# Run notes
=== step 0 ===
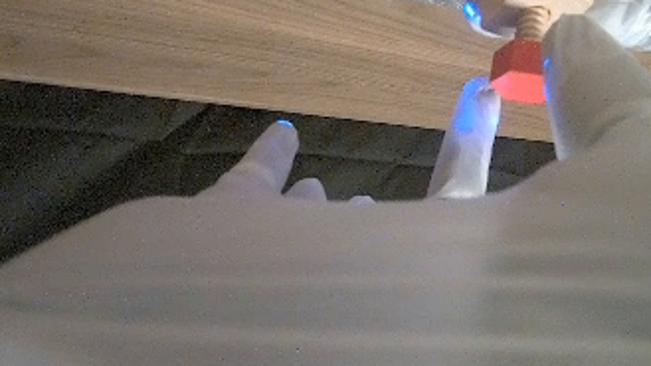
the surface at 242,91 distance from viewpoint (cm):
55.1
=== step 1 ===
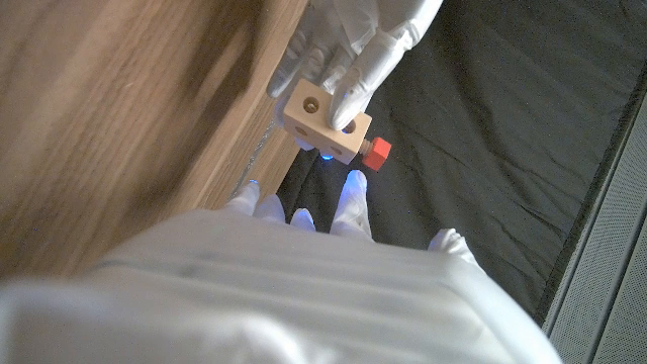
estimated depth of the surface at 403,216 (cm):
64.9
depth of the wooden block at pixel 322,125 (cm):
17.0
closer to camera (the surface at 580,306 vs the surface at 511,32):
surface at 511,32
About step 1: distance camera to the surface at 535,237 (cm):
65.3
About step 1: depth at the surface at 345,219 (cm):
12.3
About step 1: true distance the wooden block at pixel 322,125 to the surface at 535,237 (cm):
79.4
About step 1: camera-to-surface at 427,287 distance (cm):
6.3
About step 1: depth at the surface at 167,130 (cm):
19.3
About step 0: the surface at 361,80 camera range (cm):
51.5
